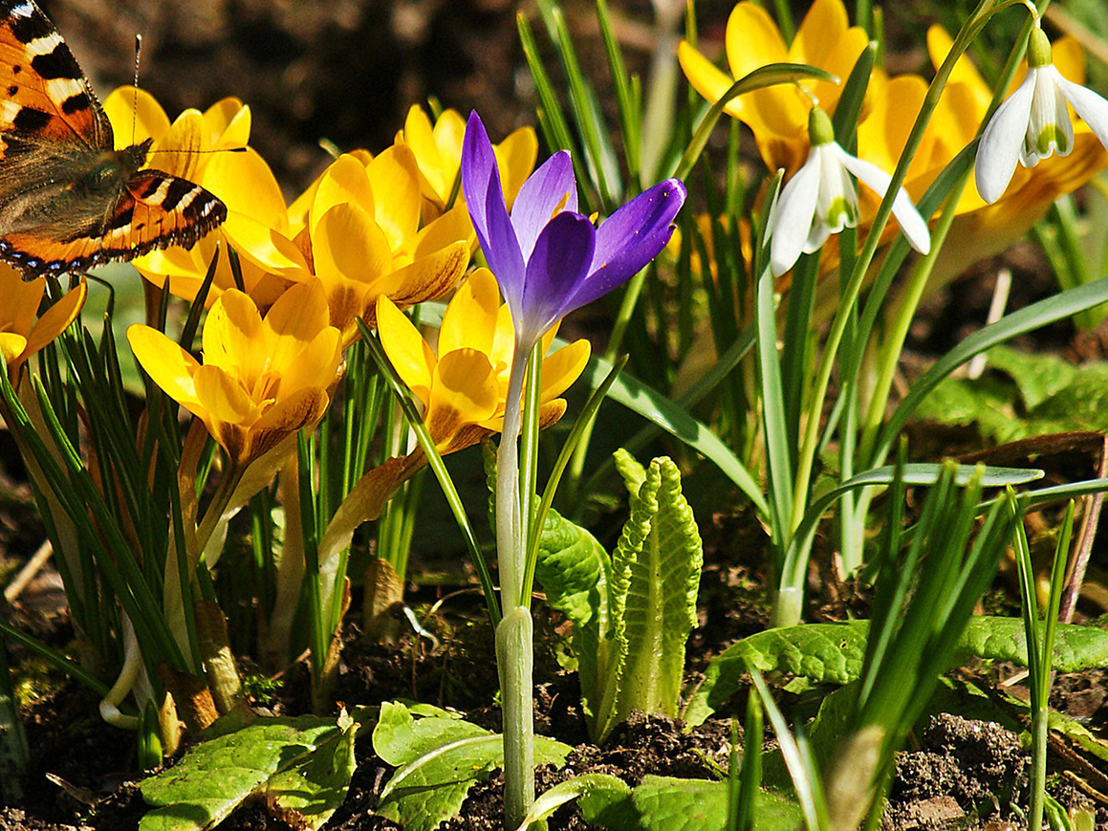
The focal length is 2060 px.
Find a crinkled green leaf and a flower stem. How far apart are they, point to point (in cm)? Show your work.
Crinkled green leaf: pixel (648, 601), depth ~ 31.7 cm
Flower stem: pixel (514, 599), depth ~ 29.6 cm
Offset in the image plane ~ 2.2 cm
Depth offset = 31.7 - 29.6 = 2.1 cm
Total distance = sqrt(offset in the image plane**2 + depth offset**2) = sqrt(2.2**2 + 2.1**2) = 3.0 cm
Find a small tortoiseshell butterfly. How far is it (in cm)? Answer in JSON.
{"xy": [52, 156], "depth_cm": 34.6}
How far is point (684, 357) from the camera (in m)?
0.378
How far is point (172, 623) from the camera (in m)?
0.325
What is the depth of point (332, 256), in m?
0.303
